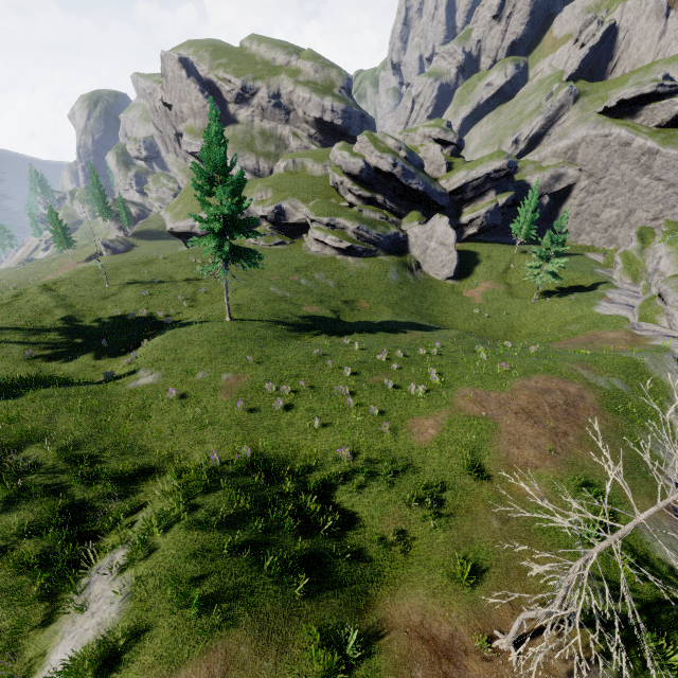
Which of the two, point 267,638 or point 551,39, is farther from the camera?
point 551,39

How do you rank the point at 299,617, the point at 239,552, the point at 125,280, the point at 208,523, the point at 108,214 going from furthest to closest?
the point at 108,214 → the point at 125,280 → the point at 208,523 → the point at 239,552 → the point at 299,617

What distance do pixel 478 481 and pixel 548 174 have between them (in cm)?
6141

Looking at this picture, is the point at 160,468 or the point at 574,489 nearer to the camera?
the point at 574,489

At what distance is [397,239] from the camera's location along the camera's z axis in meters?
52.2

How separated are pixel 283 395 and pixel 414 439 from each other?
777 cm

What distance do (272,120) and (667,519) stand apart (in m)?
77.1

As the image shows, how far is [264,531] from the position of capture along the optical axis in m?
11.4

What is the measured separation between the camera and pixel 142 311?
30.9 m

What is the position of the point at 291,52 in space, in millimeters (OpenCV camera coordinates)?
(-9335, -56742, 67125)

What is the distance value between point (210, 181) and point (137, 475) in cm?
1923

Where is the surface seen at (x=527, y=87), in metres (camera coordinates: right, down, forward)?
(41.64, -55.71, 75.06)

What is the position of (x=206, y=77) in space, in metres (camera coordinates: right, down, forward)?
(-25.57, -50.21, 65.19)

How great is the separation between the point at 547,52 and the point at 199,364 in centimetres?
10169

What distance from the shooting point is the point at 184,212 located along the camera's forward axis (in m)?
54.6

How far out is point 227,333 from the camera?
85.7 feet

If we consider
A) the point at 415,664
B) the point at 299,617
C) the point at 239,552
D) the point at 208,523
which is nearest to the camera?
the point at 415,664

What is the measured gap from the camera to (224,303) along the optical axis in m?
33.2

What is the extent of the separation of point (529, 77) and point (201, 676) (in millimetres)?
108040

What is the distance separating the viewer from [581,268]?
1911 inches

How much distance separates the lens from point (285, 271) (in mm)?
42312

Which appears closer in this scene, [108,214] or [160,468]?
[160,468]

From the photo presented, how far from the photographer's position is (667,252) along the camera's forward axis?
34.2 m
